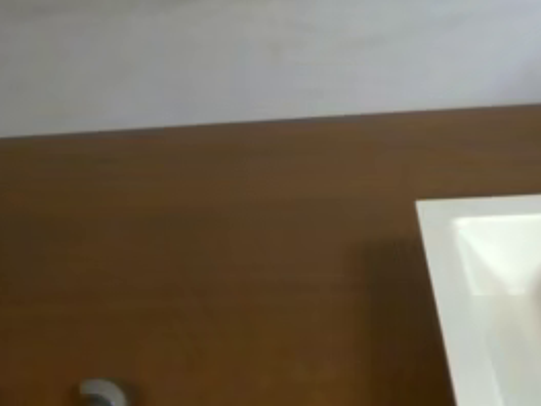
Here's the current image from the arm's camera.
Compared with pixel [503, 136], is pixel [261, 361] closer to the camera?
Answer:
Yep
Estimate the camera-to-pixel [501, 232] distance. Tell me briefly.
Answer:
35.9cm.
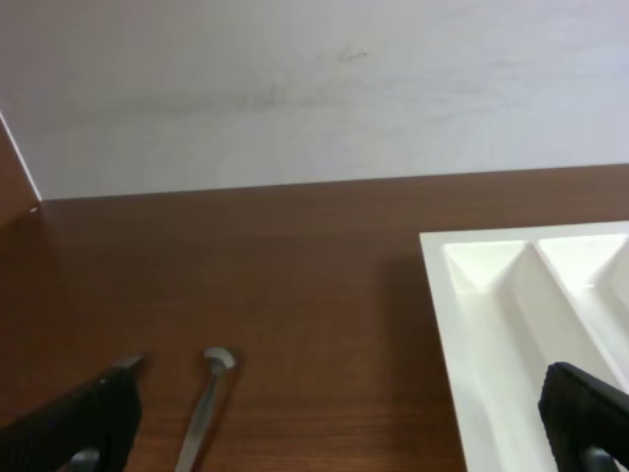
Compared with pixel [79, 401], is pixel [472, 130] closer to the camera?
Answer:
Nope
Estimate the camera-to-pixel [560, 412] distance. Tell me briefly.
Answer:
8.5cm.
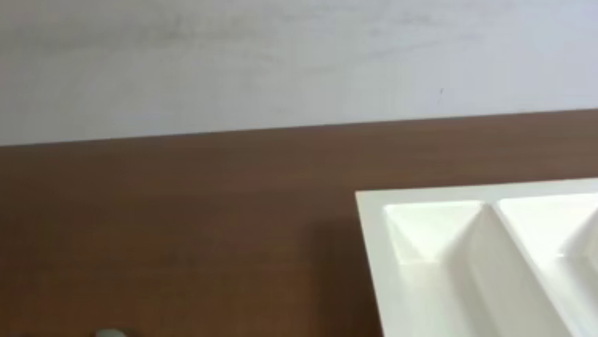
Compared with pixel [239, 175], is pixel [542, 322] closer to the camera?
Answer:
Yep
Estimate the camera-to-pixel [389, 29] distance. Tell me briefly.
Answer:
57.4cm.
